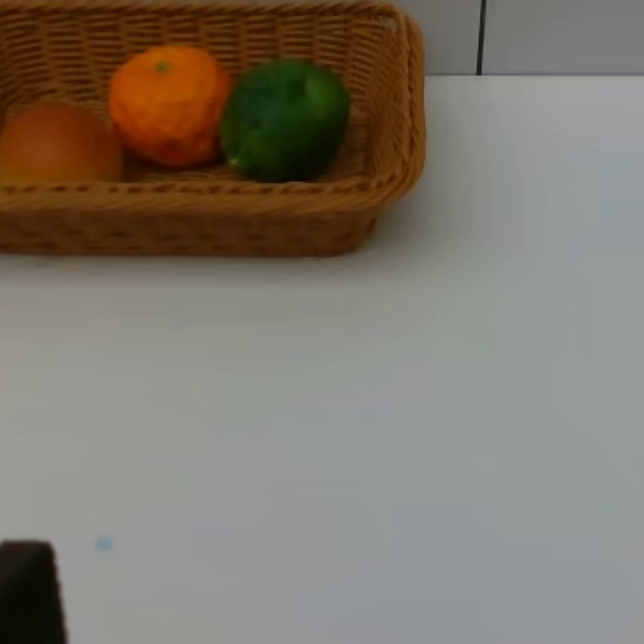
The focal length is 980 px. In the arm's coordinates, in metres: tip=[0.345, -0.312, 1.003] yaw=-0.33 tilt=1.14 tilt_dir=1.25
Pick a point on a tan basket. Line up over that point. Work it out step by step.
Tan basket: pixel (154, 216)
Going straight down, the gripper lands: below the image
Error right in the image ≈ -0.120 m
Error up in the image ≈ 0.328 m
Image right, in the arm's axes = (cos(yaw), sin(yaw)) = (cos(-0.33), sin(-0.33)) = (0.946, -0.324)
Image up, in the arm's axes = (-sin(yaw), cos(yaw)) = (0.324, 0.946)
Move = error right · image right + error up · image up = -0.120 · (0.946, -0.324) + 0.328 · (0.324, 0.946) = (-0.007, 0.349) m
New position = tip + move = (0.345, -0.312) + (-0.007, 0.349) = (0.338, 0.037) m
Length of the move = √((-0.007)² + 0.349²) = 0.349 m
Lined up before the move (within 0.02 m)? 0.349 ≥ 0.02, so no
